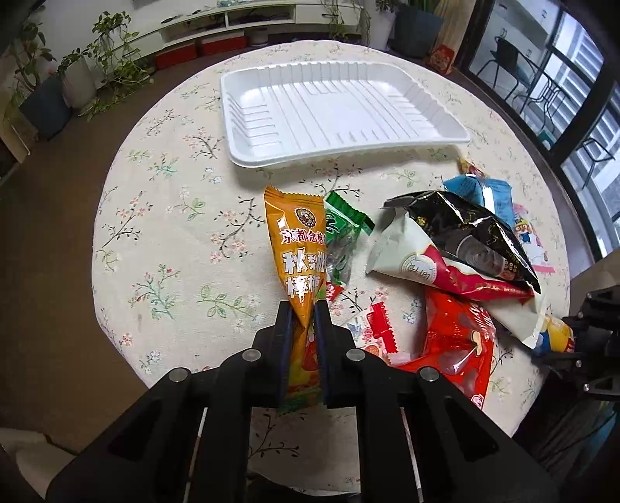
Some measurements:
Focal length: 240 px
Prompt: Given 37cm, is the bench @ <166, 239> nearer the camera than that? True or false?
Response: True.

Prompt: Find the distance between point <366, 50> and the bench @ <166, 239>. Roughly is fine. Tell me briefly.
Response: Looks like 52cm.

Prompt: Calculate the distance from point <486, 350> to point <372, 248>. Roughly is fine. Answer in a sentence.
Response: They're about 11cm apart.

